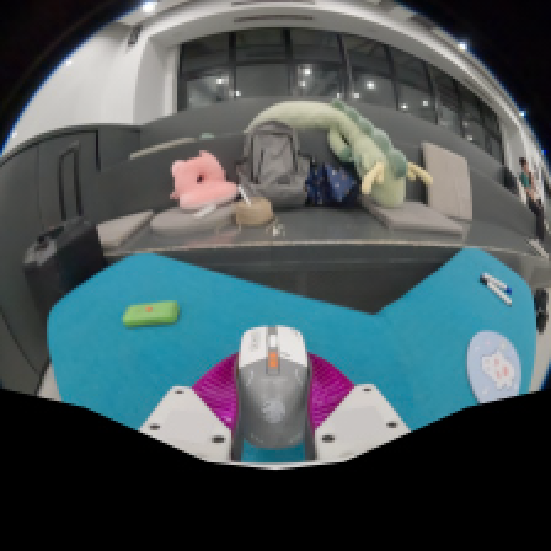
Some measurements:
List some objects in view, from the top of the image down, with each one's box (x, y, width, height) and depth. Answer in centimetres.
green dinosaur plush toy: [246, 101, 187, 106], 72.4 cm
gray backpack: [236, 121, 74, 88], 88.2 cm
pink plush pillow: [170, 150, 69, 62], 98.4 cm
dark blue bag: [305, 160, 54, 47], 92.0 cm
gray cushion: [359, 197, 103, 39], 79.8 cm
gray cushion: [150, 202, 84, 34], 78.2 cm
gray cushion: [96, 212, 59, 39], 77.2 cm
green case: [123, 300, 57, 27], 33.1 cm

